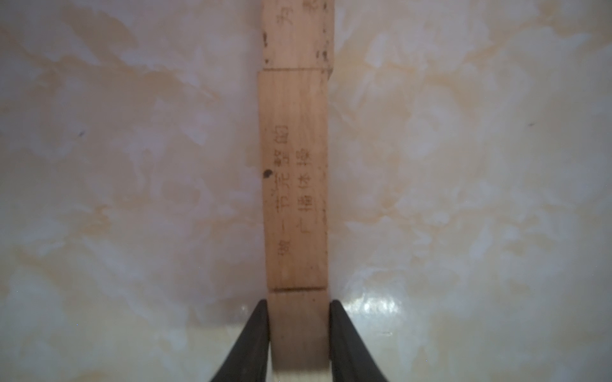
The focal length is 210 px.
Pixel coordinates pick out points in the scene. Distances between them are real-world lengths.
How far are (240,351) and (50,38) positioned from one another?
128 mm

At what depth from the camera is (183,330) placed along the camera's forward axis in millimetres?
98

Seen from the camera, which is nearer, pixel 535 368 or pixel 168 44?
pixel 168 44

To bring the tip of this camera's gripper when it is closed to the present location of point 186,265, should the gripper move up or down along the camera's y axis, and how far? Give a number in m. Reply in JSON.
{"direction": "up", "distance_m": 0.019}

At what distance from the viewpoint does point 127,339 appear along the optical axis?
9.8cm

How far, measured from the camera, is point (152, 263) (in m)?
0.094

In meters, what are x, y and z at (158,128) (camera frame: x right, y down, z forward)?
(-0.057, -0.023, 0.087)

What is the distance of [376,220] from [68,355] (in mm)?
153

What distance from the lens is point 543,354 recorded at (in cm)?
10.4

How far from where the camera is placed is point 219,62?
84 mm

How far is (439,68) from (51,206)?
0.169 m

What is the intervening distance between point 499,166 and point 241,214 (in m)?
0.112

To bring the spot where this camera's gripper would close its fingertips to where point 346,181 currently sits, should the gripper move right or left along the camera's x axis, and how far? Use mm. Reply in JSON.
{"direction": "right", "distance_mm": 20}

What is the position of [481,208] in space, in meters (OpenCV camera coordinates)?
(0.080, 0.008, 0.094)

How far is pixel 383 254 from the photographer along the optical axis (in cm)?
9.5

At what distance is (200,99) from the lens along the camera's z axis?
86mm

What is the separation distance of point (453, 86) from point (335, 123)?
0.164 feet

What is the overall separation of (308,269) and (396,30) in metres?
0.093

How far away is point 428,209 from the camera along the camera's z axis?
0.093m

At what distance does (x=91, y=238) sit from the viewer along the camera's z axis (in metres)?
0.092

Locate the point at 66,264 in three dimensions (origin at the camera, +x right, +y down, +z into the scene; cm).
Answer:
(-10.2, 3.1, 9.3)

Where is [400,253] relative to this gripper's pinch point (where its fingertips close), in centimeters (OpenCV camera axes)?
(4.5, -2.3, 0.0)

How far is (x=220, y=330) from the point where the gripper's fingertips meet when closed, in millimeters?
38
